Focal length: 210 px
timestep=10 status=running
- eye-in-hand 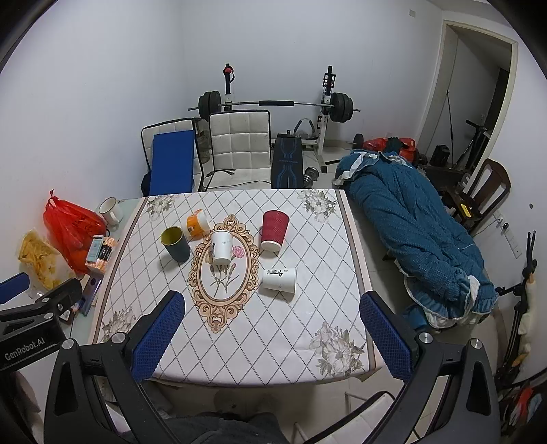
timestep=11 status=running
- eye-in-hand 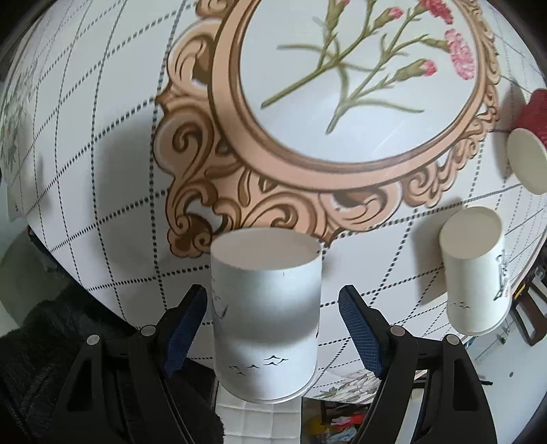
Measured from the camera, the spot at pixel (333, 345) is 14.8cm away.
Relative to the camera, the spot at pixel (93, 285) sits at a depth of 13.0cm.
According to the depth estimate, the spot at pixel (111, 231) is 10.8cm from the camera.
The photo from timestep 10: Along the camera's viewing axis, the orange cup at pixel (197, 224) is 65.2cm out.
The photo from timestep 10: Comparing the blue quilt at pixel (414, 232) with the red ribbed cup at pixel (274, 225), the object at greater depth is the blue quilt.
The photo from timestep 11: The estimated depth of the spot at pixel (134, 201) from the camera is 9.9cm.
